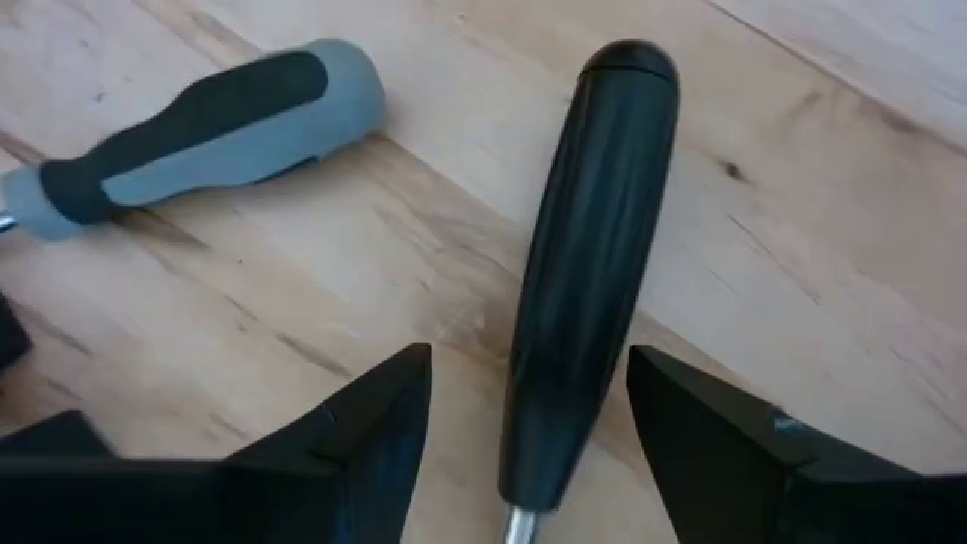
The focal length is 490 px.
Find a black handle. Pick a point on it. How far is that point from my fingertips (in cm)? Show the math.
Where the fingertips would meet: at (533, 358), depth ≈ 10.9 cm
Black handle: at (606, 183), depth ≈ 11.2 cm
Ahead = object depth - fingertip depth = 11.2 - 10.9 = 0.3 cm
Right of the fingertips ≈ 1.7 cm
Down from the fingertips ≈ -4.0 cm
Total distance = √(ahead² + right² + down²) = √(0.3² + 1.7² + (-4.0)²) = 4.4 cm
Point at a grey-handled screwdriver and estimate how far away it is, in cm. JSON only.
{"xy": [266, 115], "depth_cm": 11.7}
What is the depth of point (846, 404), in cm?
13.3
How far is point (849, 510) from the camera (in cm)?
5.0
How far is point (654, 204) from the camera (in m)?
0.116
